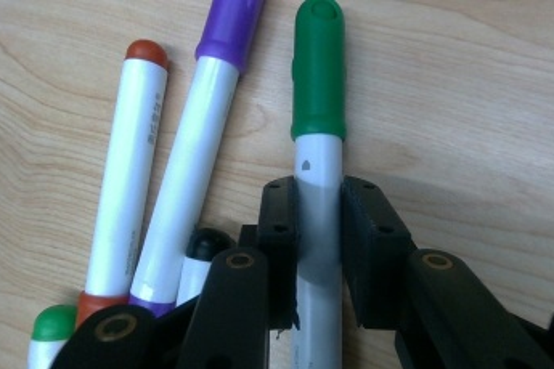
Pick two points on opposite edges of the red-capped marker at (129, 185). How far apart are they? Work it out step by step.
Real size ≈ 1.5 cm
Opposite edges: (102, 181), (146, 189)
Apparent size = √((146 − 102)² + (189 − 181)²) = 45 px
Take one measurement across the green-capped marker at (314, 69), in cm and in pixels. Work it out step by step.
Real size ≈ 1.4 cm
Opposite edges: (293, 69), (344, 69)
Apparent size = 344 − 293 = 51 px
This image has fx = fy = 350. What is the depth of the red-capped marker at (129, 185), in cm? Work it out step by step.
Distance = focal length × real size ÷ apparent size = 350 × 1.5 ÷ 45 = 11.7 cm
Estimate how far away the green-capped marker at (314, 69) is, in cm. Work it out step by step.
Distance = focal length × real size ÷ apparent size = 350 × 1.4 ÷ 51 = 9.6 cm
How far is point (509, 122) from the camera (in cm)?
10.7
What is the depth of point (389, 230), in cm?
7.2
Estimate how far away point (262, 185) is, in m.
0.121
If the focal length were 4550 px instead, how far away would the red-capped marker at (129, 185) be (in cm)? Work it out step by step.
Distance = focal length × real size ÷ apparent size = 4550 × 1.5 ÷ 45 = 151.7 cm
